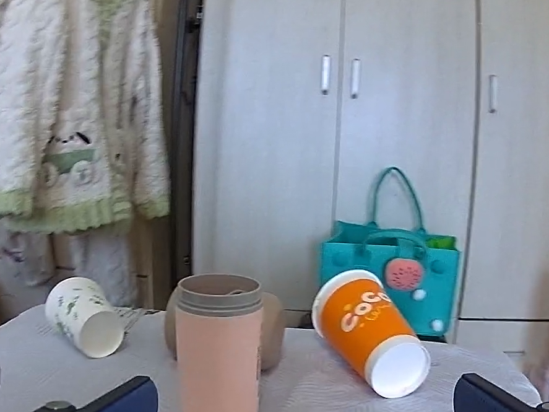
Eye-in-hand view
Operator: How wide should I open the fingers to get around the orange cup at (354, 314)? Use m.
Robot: Around 0.07 m across.
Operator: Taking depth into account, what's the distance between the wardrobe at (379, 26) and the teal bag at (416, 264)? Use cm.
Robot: They're about 60 cm apart.
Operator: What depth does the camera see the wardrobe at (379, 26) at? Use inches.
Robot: 40 in from the camera.
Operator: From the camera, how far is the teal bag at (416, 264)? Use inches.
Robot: The depth is 36 in.
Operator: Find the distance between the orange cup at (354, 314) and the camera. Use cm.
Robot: I'd say 44 cm.
